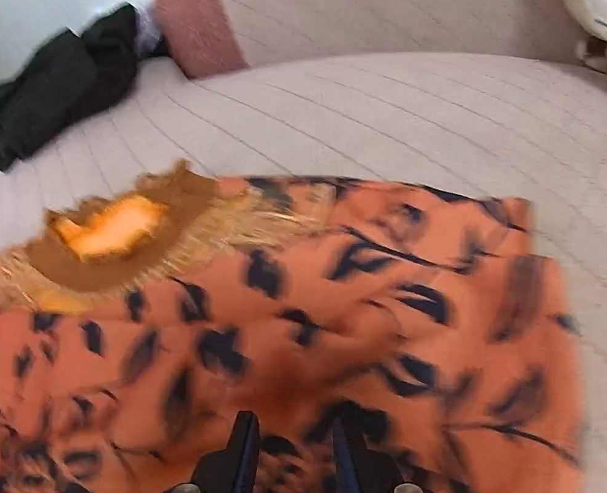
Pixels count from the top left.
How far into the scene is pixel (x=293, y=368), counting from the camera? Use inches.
about 5.7 inches

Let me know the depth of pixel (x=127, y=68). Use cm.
about 35.7 centimetres

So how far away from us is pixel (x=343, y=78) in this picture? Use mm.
about 316 millimetres

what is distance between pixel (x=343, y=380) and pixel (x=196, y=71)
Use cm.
about 40.6 centimetres

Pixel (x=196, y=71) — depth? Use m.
about 0.410 metres

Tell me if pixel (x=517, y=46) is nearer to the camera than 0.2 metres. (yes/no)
no

